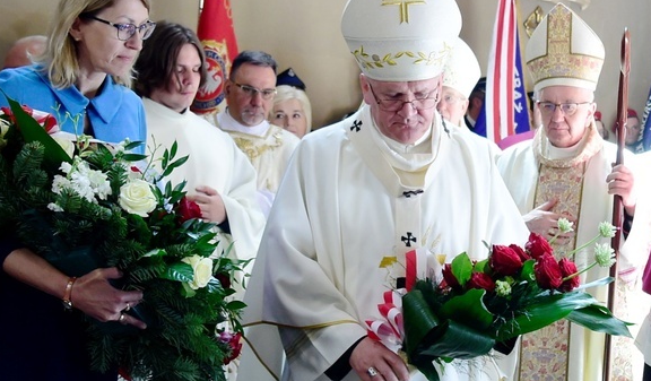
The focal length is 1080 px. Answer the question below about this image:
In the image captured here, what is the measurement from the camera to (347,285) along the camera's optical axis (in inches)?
132

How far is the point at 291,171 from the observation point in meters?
3.50

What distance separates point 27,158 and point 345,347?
1.06m

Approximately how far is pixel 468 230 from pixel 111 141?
1.16 meters

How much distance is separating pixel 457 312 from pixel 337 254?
673 millimetres

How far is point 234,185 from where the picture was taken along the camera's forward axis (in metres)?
4.96

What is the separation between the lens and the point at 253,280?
342 centimetres

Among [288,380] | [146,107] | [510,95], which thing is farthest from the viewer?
[510,95]

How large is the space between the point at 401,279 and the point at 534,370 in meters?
2.20

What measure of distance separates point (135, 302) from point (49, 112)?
0.75m

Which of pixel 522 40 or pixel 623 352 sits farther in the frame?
pixel 522 40

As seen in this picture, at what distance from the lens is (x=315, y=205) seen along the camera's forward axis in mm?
3418

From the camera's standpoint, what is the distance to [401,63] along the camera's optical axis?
3358mm

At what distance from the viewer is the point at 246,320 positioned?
336cm

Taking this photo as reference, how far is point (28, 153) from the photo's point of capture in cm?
266

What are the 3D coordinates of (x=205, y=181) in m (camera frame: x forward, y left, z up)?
(4.79, 0.53, 0.04)

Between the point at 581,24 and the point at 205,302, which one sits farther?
the point at 581,24

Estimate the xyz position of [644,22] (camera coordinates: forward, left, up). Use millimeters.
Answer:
(11053, -3260, 1720)

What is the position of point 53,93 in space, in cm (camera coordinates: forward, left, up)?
(322, 81, 29)

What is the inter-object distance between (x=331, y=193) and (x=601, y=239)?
82.2 inches

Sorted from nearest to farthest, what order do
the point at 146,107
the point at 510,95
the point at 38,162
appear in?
the point at 38,162 → the point at 146,107 → the point at 510,95

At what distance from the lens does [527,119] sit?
8769 millimetres

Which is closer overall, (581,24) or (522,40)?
(581,24)
